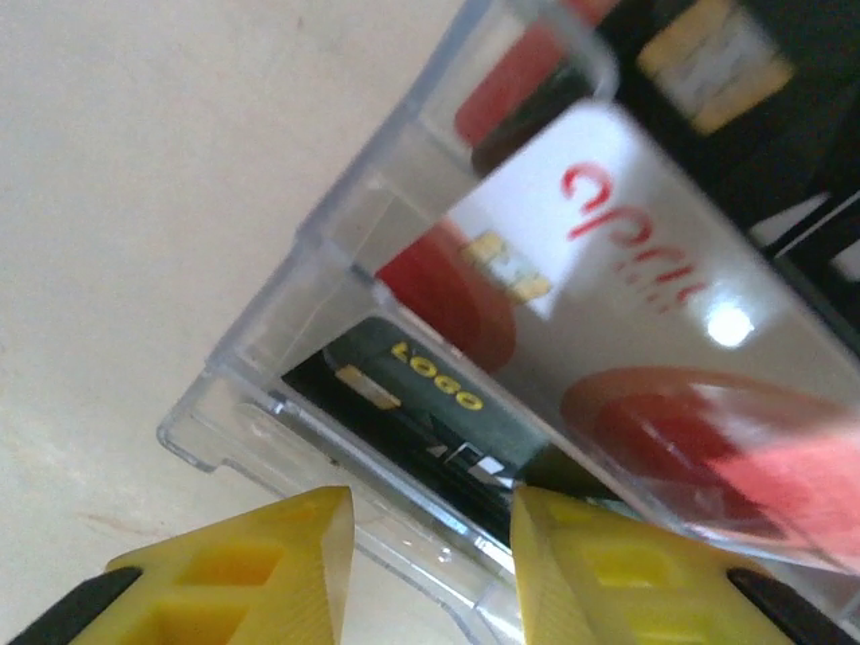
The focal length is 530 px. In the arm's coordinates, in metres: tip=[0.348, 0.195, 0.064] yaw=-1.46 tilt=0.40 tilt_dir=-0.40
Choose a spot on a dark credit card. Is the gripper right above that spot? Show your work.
Dark credit card: pixel (390, 389)
Where the gripper would land: (423, 485)
Error right in the picture ≈ -0.009 m
Error up in the picture ≈ 0.023 m
Picture right, in the arm's axes = (cos(yaw), sin(yaw)) = (cos(-1.46), sin(-1.46)) = (0.111, -0.994)
Picture up, in the arm's axes = (-sin(yaw), cos(yaw)) = (0.994, 0.111)
Move = error right · picture right + error up · picture up = -0.009 · (0.111, -0.994) + 0.023 · (0.994, 0.111) = (0.022, 0.011) m
New position = tip + move = (0.348, 0.195) + (0.022, 0.011) = (0.370, 0.206) m
Length of the move = √(0.022² + 0.011²) = 0.025 m
Lined up (within 0.02 m)? 0.025 ≥ 0.02, so no
